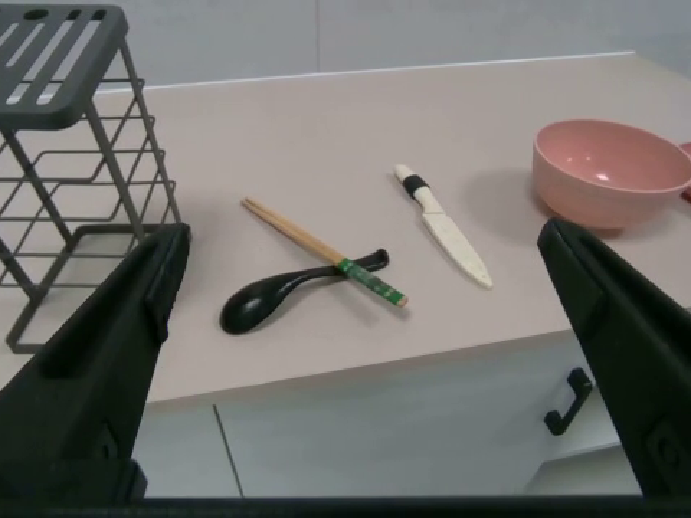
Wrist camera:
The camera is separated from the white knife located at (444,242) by 46.1 cm.
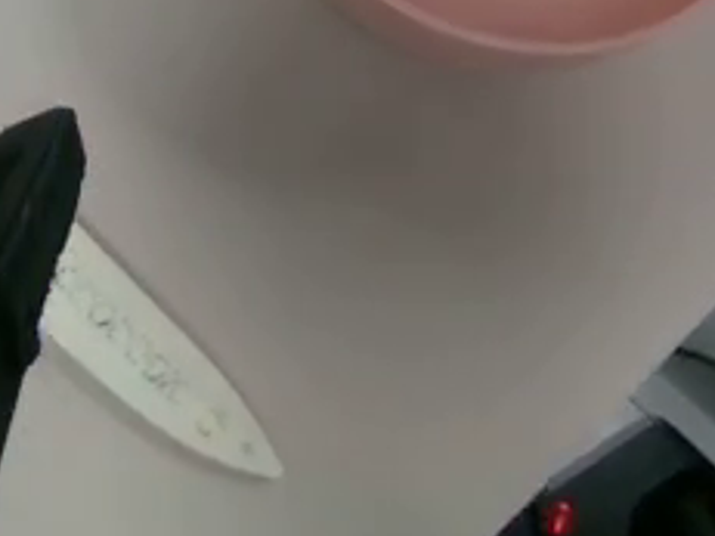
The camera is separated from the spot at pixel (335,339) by 30.6 cm.
